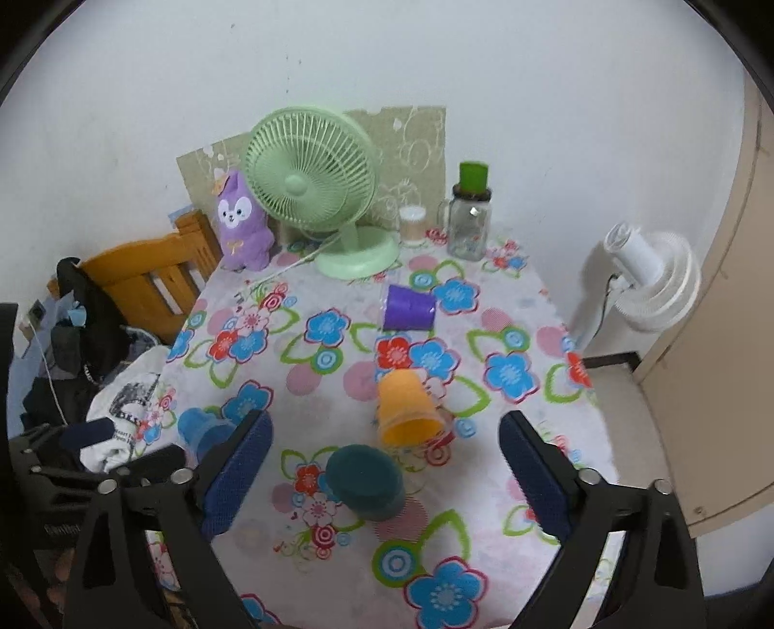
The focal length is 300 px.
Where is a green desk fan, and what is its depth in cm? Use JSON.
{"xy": [310, 160], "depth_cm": 33.6}
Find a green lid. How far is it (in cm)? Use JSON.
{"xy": [474, 173], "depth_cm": 43.9}
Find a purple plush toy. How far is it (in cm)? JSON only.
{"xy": [245, 239], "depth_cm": 55.6}
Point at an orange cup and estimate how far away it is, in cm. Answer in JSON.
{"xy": [399, 405], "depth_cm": 29.8}
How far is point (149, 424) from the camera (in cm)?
36.4
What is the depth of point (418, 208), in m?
0.573
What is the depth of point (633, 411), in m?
0.994
